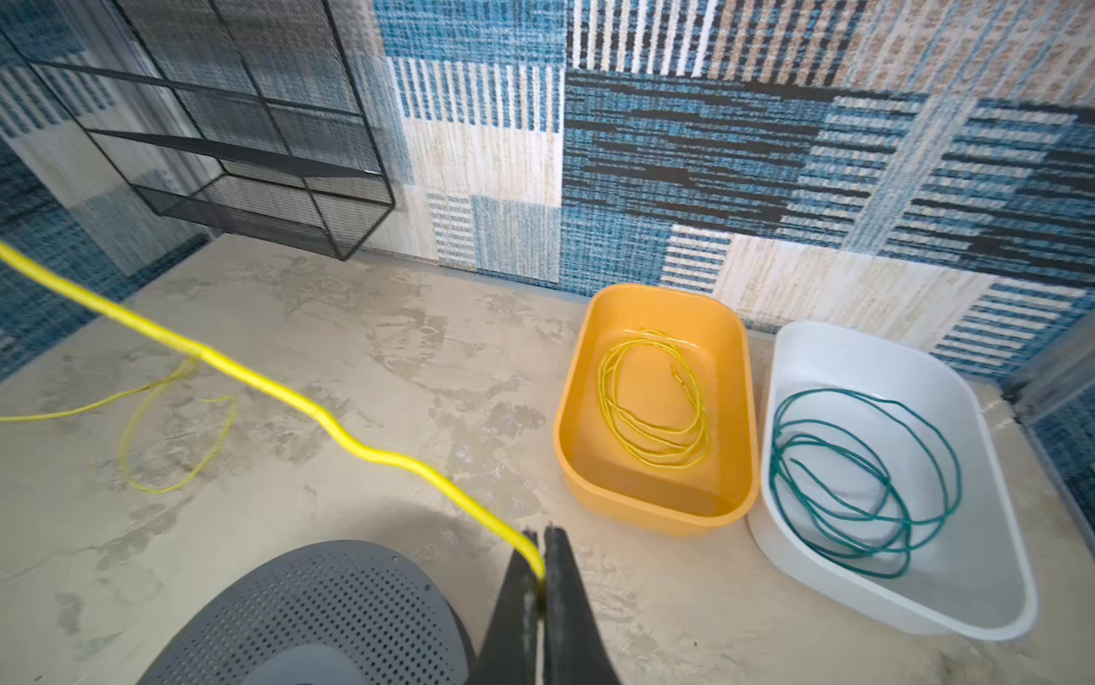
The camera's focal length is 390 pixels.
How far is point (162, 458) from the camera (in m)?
0.388
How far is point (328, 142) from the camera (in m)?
0.540
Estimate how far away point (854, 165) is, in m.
0.375
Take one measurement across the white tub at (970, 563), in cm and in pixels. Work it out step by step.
Physical size: about 23.7 cm
Opposite edges: (883, 622), (926, 354)
Size in the image = sqrt((926 - 883)^2 + (622 - 354)^2) = 271 px
